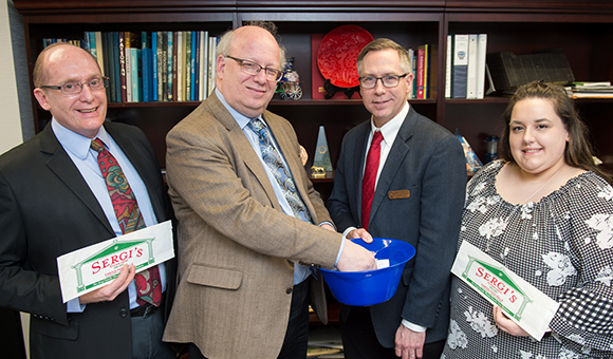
**Question:** Is it the case that the blue patterned tie at pixel [279, 170] is closer to the camera than the red decorative plate at pixel [341, 54]?
**Answer:** Yes

**Question:** Is it the case that the blue plastic bucket at pixel [371, 279] is closer to the camera than the surface at [379, 74]?
**Answer:** Yes

**Question:** Is it the case that the blue book at pixel [154, 63] is closer to the camera than the man's black-framed glasses at pixel [79, 86]?
**Answer:** No

**Question:** Is it the case that the surface at [602, 49] is closer to the camera than the surface at [107, 177]?
**Answer:** No

**Question:** Tell me how far into the scene the suit sleeve at pixel [438, 230] sits, measured from the camera. A rough figure will do.
**Answer:** 1.4 m

**Question:** How far is the blue book at pixel [154, 63] to the suit sleeve at pixel [438, 230]? A rough figure will do.
**Answer:** 1.4 m

